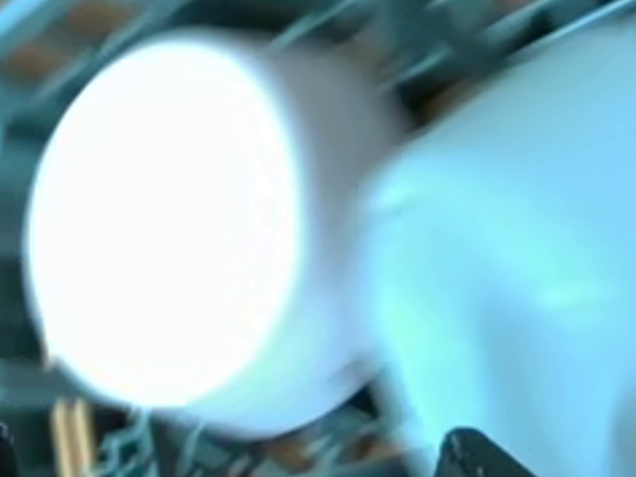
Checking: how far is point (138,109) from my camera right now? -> 230 millimeters
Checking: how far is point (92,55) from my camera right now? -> 292 millimeters
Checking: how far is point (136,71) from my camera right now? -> 233 millimeters
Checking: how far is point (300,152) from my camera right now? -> 210 millimeters
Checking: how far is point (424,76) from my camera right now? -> 271 millimeters
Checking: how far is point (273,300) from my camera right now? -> 205 millimeters
